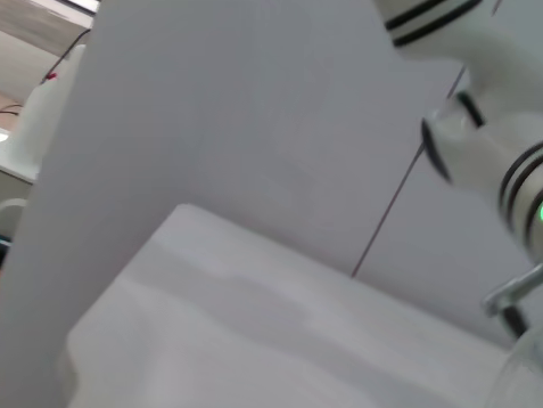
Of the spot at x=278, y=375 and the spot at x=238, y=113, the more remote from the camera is the spot at x=238, y=113.
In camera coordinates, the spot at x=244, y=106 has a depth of 790 mm.
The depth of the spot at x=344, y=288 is 766 mm.
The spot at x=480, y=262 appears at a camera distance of 810 mm.
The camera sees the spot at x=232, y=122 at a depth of 796 mm.
